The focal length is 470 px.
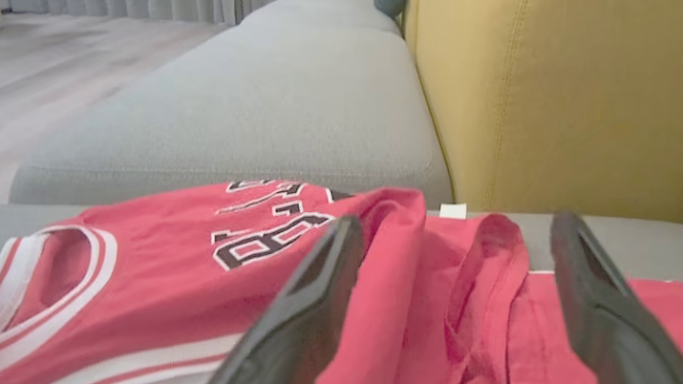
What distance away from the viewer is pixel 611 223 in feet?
1.518

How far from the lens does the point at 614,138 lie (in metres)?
0.500

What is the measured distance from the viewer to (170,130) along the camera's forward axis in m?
0.691

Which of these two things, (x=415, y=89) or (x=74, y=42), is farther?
(x=74, y=42)

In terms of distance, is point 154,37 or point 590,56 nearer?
point 590,56

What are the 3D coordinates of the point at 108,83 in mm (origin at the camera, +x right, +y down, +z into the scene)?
(-946, -451, 2198)

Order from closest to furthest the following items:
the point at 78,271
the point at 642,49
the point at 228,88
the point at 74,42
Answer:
the point at 78,271 → the point at 642,49 → the point at 228,88 → the point at 74,42

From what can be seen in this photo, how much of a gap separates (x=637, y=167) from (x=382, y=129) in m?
0.364

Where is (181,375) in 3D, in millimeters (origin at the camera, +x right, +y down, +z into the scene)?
(-75, 88, 247)

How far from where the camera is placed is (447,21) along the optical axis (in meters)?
0.834

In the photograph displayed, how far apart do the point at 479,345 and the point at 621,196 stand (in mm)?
418

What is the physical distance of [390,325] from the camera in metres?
0.225

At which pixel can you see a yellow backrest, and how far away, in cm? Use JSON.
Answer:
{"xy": [573, 47], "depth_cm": 46.3}

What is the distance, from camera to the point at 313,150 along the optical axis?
65.1 centimetres

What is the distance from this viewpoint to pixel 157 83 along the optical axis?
871 mm

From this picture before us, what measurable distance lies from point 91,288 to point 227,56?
2.628ft

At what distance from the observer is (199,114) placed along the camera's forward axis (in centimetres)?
72.8

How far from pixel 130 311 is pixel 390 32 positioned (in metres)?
1.507
